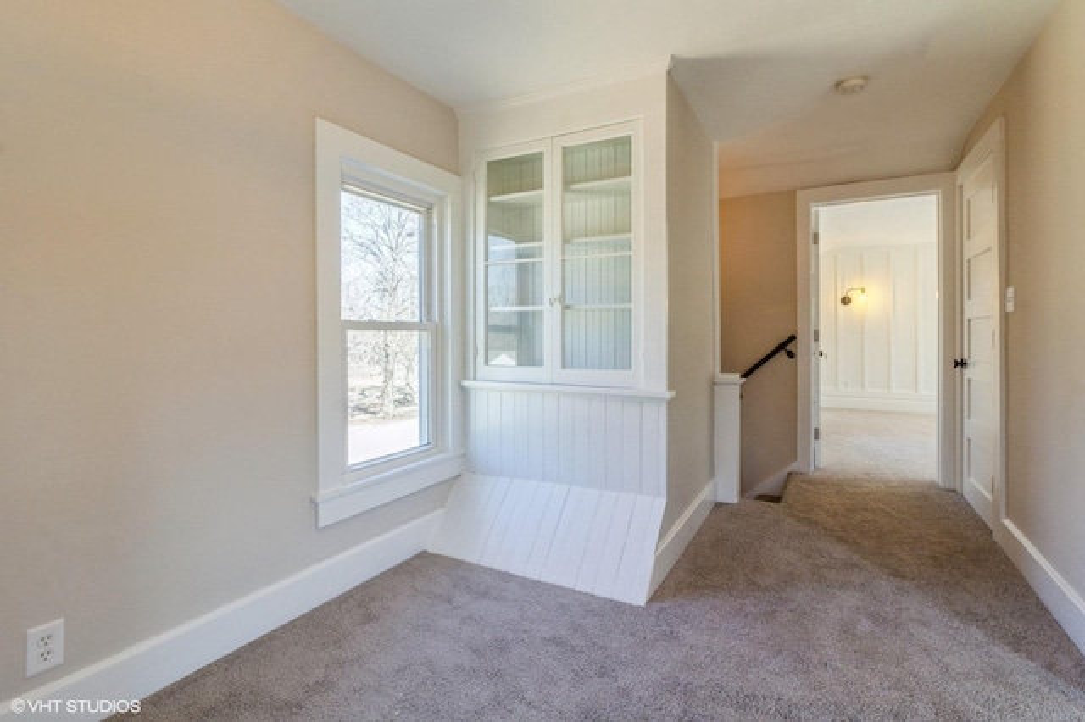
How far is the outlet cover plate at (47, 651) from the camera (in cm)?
138.3
